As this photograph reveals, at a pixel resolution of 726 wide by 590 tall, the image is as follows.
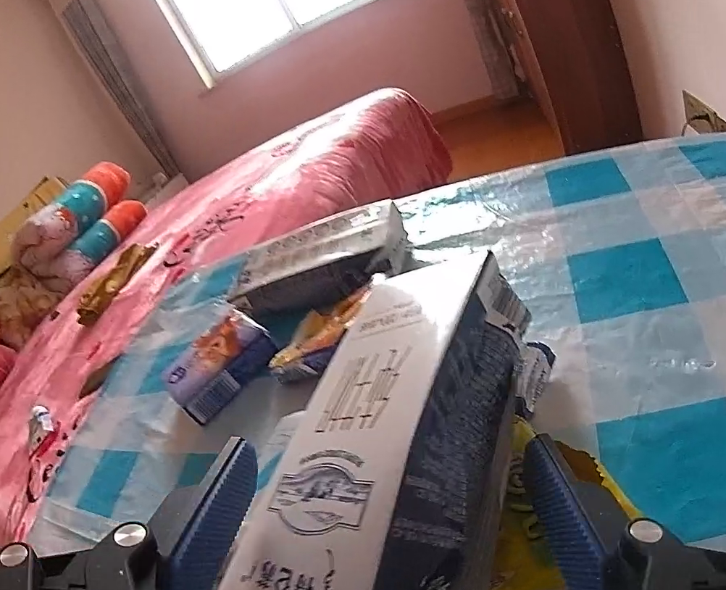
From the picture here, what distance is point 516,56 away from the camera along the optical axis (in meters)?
1.912

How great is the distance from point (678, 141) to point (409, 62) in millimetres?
2384

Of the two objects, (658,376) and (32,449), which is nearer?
(658,376)

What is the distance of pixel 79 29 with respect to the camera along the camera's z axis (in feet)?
7.380

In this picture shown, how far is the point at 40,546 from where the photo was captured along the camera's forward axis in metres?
0.237

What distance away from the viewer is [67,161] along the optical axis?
2.397 metres

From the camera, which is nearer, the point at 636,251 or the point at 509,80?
the point at 636,251

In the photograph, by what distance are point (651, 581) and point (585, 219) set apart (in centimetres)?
23.9

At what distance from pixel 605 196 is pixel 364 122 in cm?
108.3

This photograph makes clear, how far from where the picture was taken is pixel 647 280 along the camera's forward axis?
19.1cm

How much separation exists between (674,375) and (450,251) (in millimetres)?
168

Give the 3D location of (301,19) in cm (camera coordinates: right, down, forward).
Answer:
(-40.8, -170.4, 236.2)

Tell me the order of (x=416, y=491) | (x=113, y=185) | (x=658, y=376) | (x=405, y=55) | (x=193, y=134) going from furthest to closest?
1. (x=193, y=134)
2. (x=405, y=55)
3. (x=113, y=185)
4. (x=658, y=376)
5. (x=416, y=491)

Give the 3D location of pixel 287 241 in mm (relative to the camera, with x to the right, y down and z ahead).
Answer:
(-56, -40, 329)

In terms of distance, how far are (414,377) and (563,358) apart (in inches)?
3.99

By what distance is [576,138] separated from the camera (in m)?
1.367

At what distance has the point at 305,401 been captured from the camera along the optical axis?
238 millimetres

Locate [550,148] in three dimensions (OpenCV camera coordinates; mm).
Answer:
(738, -599, 1616)

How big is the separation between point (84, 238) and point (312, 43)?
1.670 m

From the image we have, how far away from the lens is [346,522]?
9.4 centimetres

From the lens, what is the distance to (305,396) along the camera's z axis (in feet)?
0.791

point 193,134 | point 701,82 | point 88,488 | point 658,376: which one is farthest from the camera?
point 193,134
